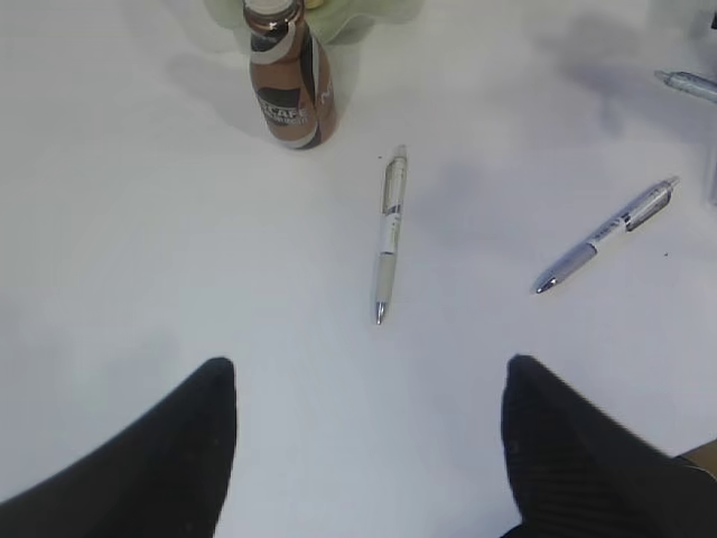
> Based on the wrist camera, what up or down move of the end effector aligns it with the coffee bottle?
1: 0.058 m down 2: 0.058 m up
2
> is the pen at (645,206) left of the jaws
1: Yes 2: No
2
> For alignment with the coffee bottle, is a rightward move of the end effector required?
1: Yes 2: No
2
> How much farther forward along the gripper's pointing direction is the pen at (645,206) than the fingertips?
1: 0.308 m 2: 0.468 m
1
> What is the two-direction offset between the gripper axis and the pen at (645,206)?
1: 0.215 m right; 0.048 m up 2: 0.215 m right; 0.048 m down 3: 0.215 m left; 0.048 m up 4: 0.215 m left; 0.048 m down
2
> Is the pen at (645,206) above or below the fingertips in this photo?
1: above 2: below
1
